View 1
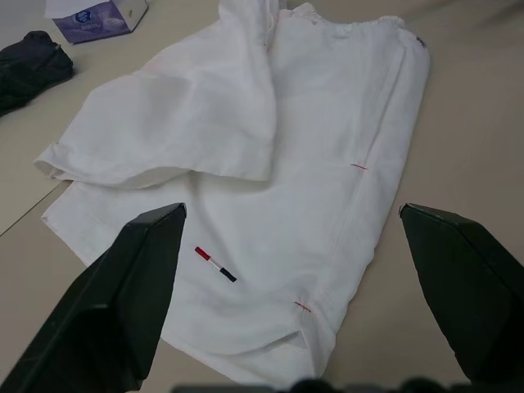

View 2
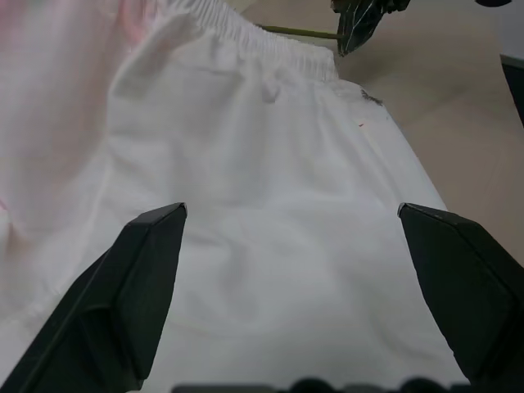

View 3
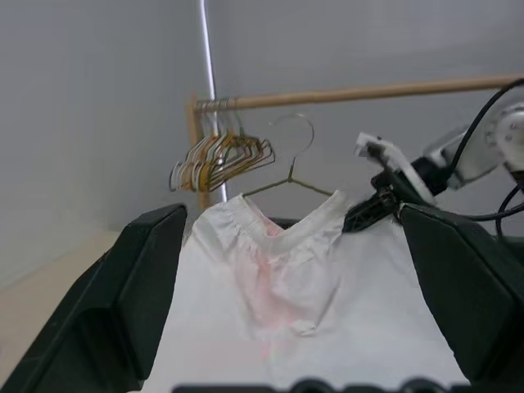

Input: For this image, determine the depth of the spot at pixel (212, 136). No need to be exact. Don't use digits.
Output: seventy-seven centimetres
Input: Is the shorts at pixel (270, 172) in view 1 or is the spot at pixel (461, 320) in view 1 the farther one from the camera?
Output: the shorts at pixel (270, 172) in view 1
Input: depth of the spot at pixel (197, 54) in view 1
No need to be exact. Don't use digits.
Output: thirty-six centimetres
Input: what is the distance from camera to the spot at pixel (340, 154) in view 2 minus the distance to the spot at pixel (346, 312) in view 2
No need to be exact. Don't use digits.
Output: eight centimetres
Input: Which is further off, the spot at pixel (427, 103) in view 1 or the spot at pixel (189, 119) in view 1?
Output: the spot at pixel (189, 119) in view 1
